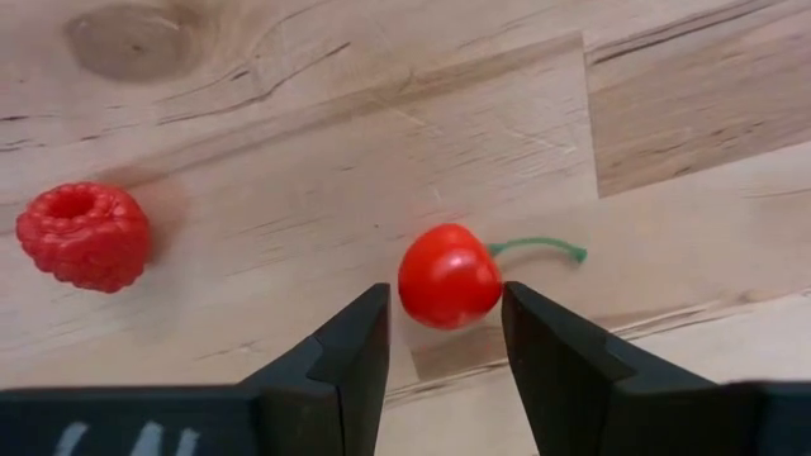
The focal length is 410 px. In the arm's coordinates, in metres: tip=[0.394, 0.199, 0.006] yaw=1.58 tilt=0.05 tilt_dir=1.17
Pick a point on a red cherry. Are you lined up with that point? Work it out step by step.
Red cherry: at (449, 275)
Where the gripper would land: (453, 299)
Gap right in the image ≈ -0.002 m
Gap up in the image ≈ 0.009 m
Image right, in the arm's axes = (cos(yaw), sin(yaw)) = (cos(1.58), sin(1.58)) = (-0.009, 1.000)
Image up, in the arm's axes = (-sin(yaw), cos(yaw)) = (-1.000, -0.009)
Move = gap right × image right + gap up × image up = -0.002 × (-0.009, 1.000) + 0.009 × (-1.000, -0.009) = (-0.009, -0.002) m
Target = tip + move = (0.394, 0.199) + (-0.009, -0.002) = (0.385, 0.197) m
Length of the move = √((-0.009)² + (-0.002)²) = 0.009 m
Lined up (within 0.02 m)? 0.009 < 0.02, so yes
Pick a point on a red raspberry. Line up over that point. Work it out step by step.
Red raspberry: at (84, 237)
Where the gripper would land: (453, 299)
Gap right in the image ≈ -0.082 m
Gap up in the image ≈ 0.025 m
Image right, in the arm's axes = (cos(yaw), sin(yaw)) = (cos(1.58), sin(1.58)) = (-0.009, 1.000)
Image up, in the arm's axes = (-sin(yaw), cos(yaw)) = (-1.000, -0.009)
Move = gap right × image right + gap up × image up = -0.082 × (-0.009, 1.000) + 0.025 × (-1.000, -0.009) = (-0.024, -0.082) m
Target = tip + move = (0.394, 0.199) + (-0.024, -0.082) = (0.370, 0.117) m
Length of the move = √((-0.024)² + (-0.082)²) = 0.085 m
Lined up already (within 0.02 m)? 0.085 ≥ 0.02, so no
